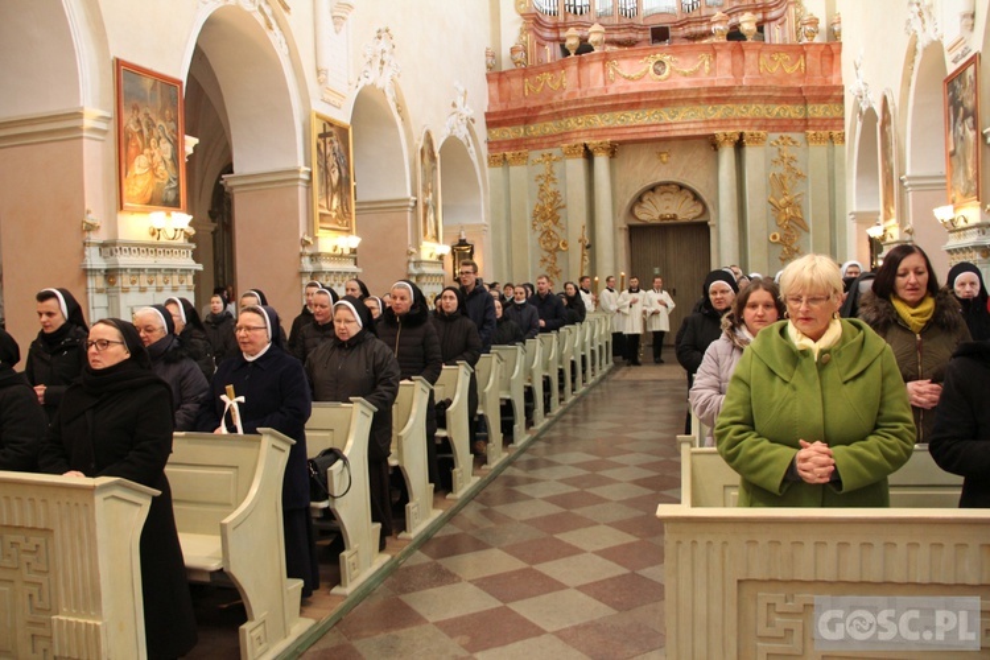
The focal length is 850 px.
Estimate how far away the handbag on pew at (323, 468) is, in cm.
468.0
